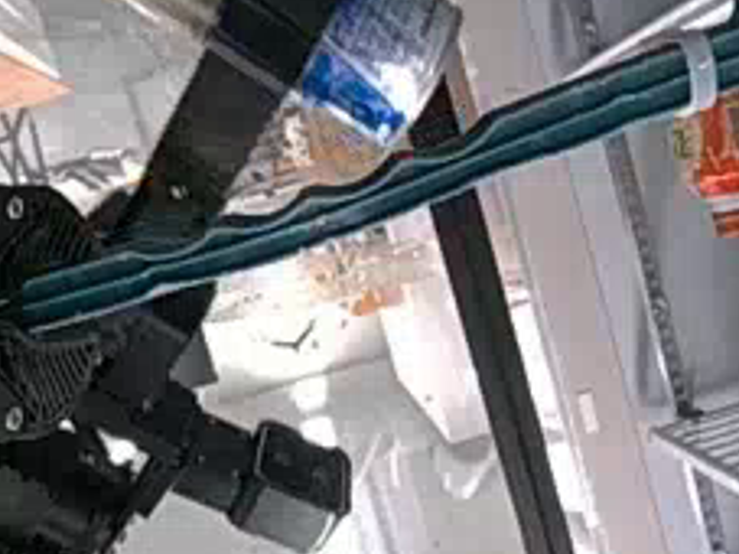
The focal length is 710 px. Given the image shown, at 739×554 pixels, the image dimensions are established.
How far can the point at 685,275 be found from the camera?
593mm

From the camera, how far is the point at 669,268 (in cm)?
59.2

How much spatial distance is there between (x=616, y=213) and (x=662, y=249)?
1.89 inches

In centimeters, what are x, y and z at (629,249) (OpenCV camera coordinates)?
(21.0, -2.2, 58.9)

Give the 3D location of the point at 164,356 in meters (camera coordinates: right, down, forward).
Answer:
(-0.073, 0.028, 0.244)

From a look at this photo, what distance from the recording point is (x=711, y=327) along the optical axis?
1.965 ft

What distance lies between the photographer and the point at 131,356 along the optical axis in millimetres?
242

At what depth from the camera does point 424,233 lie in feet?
2.21

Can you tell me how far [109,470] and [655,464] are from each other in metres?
0.47

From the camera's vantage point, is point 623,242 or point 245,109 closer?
point 245,109

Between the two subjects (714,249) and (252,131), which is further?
(714,249)

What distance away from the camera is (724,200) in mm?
472

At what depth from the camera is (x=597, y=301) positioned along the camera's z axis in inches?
23.39

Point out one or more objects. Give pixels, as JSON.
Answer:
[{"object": "handle", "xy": [317, 216]}]

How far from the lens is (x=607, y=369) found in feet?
1.96

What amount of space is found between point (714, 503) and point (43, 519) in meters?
0.54

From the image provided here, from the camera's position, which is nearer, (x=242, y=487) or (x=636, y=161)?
(x=242, y=487)

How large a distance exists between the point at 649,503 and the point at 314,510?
42.3 cm
